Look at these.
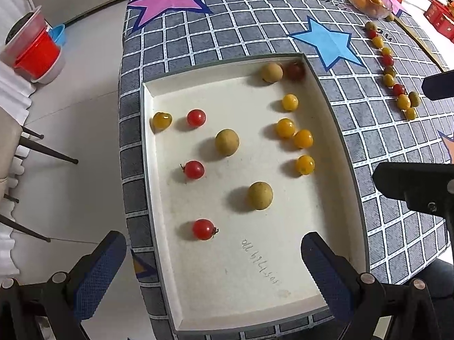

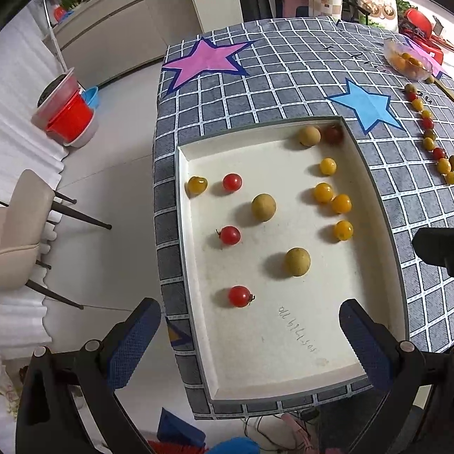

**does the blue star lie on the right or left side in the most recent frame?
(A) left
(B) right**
(B) right

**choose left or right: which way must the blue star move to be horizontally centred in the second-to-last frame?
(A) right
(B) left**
(B) left

